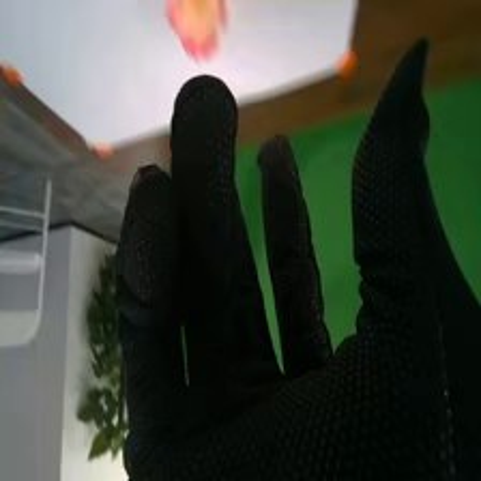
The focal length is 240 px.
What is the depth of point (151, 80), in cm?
23.3
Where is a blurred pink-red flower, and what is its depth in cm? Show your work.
Position in the image: (198, 22)
Edges: (172, 30), (224, 30)
Apparent span = 224 - 172 = 52 px
True span ≈ 3.8 cm
Depth = focal length × true span / apparent span = 240 × 3.8 / 52 = 17.5 cm
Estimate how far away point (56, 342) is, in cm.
236.4
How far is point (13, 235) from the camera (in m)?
2.297
